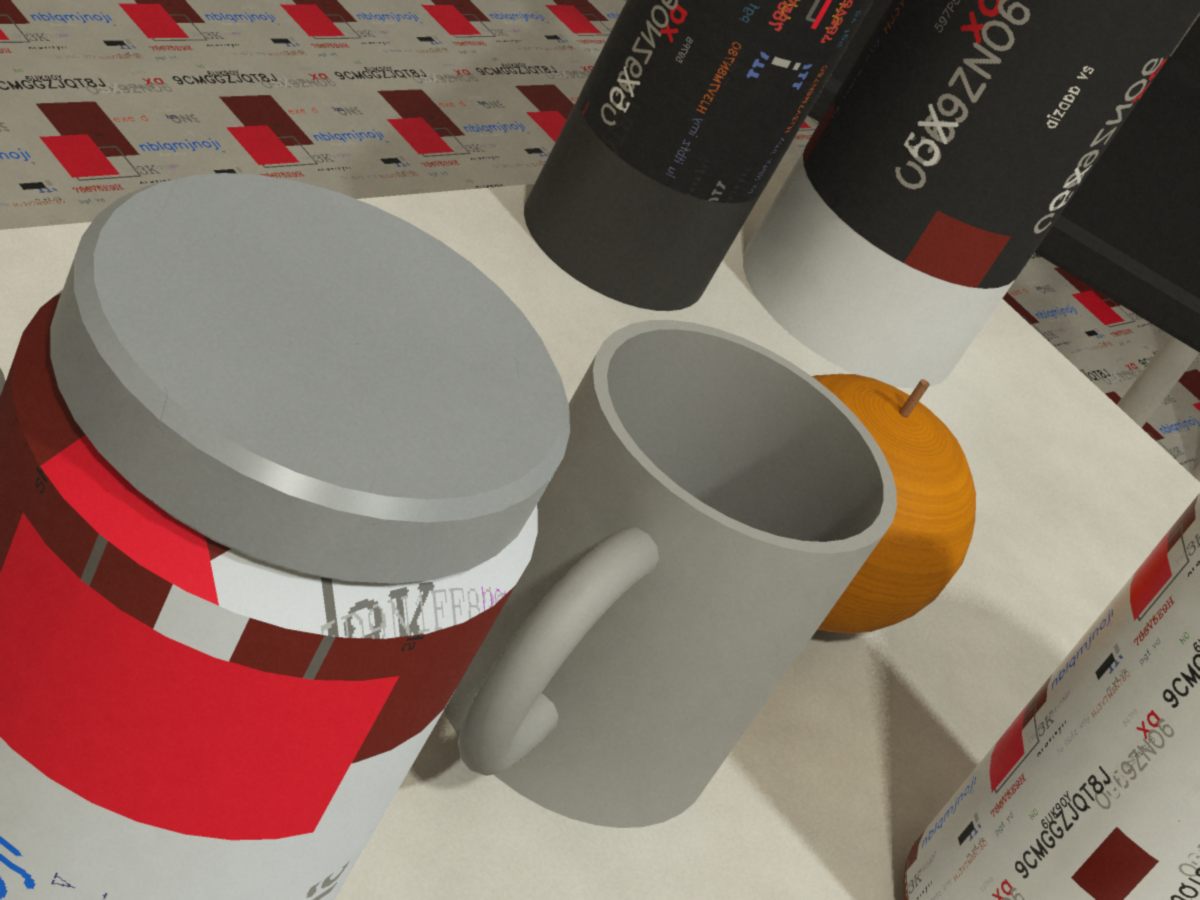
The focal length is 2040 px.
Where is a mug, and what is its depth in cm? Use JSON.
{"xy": [673, 571], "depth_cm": 38.5}
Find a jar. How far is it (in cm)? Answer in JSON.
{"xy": [250, 536], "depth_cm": 24.9}
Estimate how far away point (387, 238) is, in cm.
29.4
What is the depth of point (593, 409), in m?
0.391
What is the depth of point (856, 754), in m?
0.480
